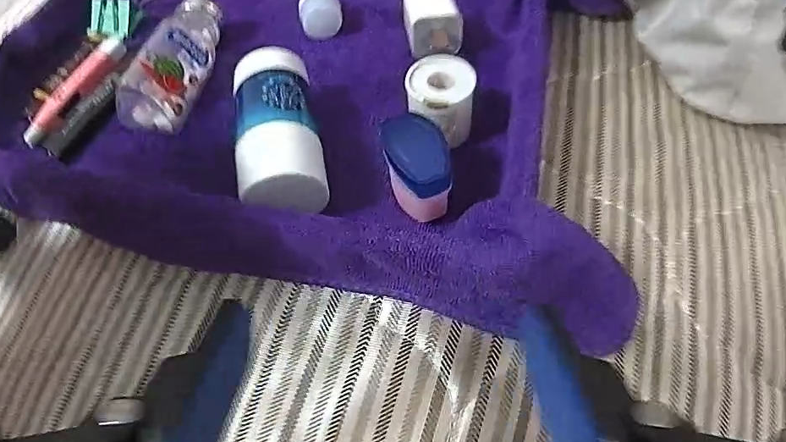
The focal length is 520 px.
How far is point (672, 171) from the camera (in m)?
0.221
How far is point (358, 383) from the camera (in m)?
0.177
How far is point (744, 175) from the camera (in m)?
0.216
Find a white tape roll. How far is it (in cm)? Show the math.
Location: (441, 83)
Edge pixels: (407, 96), (472, 104)
Size in the image = √((472 - 407)² + (104 - 96)²) = 65 px
Physical size ≈ 2.7 cm
Distance from the camera = focal length × physical size / size in the image = 520 × 2.7 / 65 = 21.6 cm
